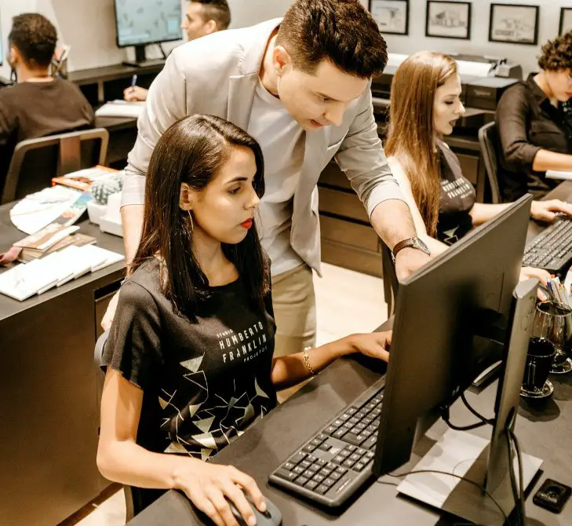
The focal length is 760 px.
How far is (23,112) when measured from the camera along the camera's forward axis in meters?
3.63

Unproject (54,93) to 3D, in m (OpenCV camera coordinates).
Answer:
(-1.13, -0.83, 3.71)

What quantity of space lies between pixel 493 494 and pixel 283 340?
3.45 ft

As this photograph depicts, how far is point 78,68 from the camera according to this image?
4.91 meters

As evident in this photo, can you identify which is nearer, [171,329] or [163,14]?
[171,329]

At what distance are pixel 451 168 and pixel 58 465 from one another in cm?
163

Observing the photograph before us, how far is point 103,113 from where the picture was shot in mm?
4426

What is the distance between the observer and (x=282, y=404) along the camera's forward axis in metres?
1.45

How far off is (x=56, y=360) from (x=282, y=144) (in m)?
0.90

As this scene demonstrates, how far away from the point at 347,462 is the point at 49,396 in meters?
1.18

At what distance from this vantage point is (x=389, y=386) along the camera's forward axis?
1.01 m

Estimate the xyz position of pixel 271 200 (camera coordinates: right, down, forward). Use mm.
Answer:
(-38, -159, 1933)

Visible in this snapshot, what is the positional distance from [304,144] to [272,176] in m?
0.11

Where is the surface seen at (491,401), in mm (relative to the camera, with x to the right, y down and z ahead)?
(409, 275, 1508)

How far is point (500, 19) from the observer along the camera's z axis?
4.16m

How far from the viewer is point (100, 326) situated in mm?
2246

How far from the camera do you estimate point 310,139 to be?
6.09ft

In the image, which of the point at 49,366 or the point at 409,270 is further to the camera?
the point at 49,366

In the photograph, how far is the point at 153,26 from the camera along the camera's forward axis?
5020mm

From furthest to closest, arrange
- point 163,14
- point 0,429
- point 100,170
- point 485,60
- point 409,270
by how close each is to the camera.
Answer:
1. point 163,14
2. point 485,60
3. point 100,170
4. point 0,429
5. point 409,270

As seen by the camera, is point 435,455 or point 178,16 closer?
point 435,455

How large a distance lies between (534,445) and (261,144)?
0.94 meters

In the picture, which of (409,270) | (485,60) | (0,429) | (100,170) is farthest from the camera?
(485,60)
